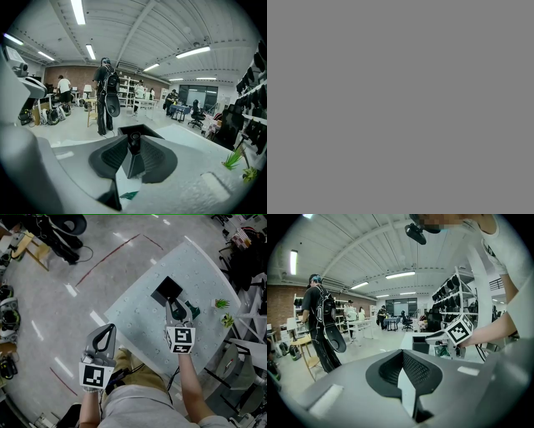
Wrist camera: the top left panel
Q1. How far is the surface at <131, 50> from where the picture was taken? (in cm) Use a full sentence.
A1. In this image, the depth of the surface at <131, 50> is roughly 223.2 cm.

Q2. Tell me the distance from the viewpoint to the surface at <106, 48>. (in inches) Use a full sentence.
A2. In camera coordinates, the surface at <106, 48> has a depth of 83.5 in.

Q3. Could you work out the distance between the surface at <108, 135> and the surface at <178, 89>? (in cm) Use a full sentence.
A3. The segment joining the surface at <108, 135> and the surface at <178, 89> has a length of 571.5 cm.

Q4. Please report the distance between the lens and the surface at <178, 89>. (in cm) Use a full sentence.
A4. In camera coordinates, the surface at <178, 89> has a depth of 453.0 cm.

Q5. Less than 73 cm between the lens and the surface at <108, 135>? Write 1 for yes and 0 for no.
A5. 0

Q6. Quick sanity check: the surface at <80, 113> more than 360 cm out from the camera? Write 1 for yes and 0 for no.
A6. 0

